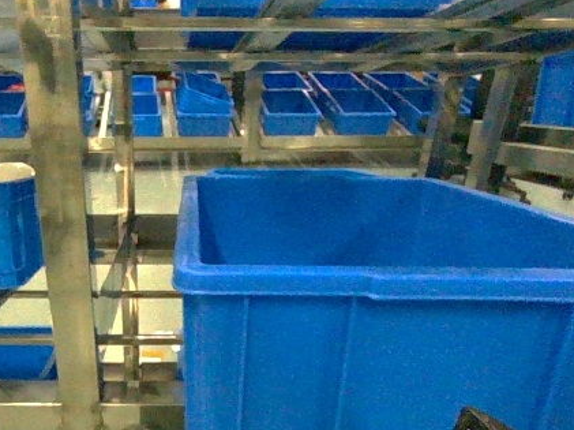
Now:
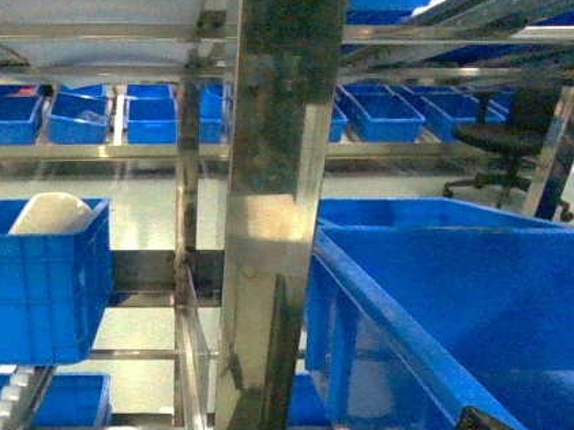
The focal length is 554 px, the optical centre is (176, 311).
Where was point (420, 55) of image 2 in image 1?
[266, 40]
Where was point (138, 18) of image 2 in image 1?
hidden
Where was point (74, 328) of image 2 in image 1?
[12, 259]
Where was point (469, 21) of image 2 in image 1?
[274, 11]
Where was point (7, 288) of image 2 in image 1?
out of view
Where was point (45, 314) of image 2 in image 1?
out of view
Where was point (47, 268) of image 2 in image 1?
out of view
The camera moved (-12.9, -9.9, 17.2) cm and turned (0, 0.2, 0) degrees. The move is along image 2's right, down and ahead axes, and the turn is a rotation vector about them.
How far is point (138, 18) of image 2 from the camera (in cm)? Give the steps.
Match in image 1: hidden, so can't triangulate
Estimated depth ~ 41.4 cm
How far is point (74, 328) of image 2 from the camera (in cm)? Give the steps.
Match in image 1: (12, 259)
Lens distortion: small
With the camera's turn undone = (12, 259) rotated by (0, -0.2, 0) degrees = (10, 259)
Shift in y = 259 - 328 = -69 px
Pixels from centre = 259 - 311 = -52 px
Depth = (focal length * move down - pixels from centre * move ahead) / shift = (554 * (-9.9) - (-52) * 17.2) / (-69) = (-5484.6 - (-894.4)) / (-69) = -4590.2 / (-69) = 66.5 cm
